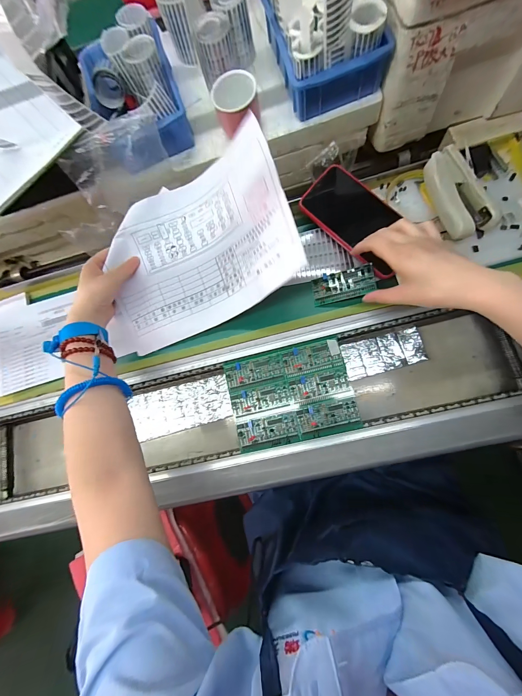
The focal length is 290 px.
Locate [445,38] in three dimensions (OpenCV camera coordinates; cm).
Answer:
(22.0, -37.0, 34.1)

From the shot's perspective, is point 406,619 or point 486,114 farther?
point 486,114

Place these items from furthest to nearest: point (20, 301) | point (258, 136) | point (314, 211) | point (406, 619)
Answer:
1. point (314, 211)
2. point (20, 301)
3. point (258, 136)
4. point (406, 619)

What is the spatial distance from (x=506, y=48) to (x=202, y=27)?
39.6 centimetres

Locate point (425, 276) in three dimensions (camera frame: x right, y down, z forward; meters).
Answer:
(0.165, -0.072, 0.287)

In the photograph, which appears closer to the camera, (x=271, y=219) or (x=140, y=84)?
(x=271, y=219)

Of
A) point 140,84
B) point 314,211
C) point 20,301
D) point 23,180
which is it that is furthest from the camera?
point 314,211

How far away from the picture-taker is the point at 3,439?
1.743 ft

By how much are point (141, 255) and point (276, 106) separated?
0.31m

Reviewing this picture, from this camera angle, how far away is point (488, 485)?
461 millimetres

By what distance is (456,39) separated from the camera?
0.34 m

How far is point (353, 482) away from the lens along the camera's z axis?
18.99 inches

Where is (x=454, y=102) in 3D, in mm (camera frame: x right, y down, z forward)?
(289, -366, 427)

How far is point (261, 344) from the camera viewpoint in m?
0.41

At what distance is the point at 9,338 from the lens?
457 mm

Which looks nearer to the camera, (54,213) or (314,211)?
(54,213)

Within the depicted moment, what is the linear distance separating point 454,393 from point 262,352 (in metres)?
0.33

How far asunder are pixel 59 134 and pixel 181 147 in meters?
0.16

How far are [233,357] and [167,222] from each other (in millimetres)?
222

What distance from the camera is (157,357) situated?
416 mm

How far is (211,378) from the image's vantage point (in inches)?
20.20

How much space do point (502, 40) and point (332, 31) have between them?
0.727ft

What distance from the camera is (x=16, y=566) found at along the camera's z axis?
1.28 meters
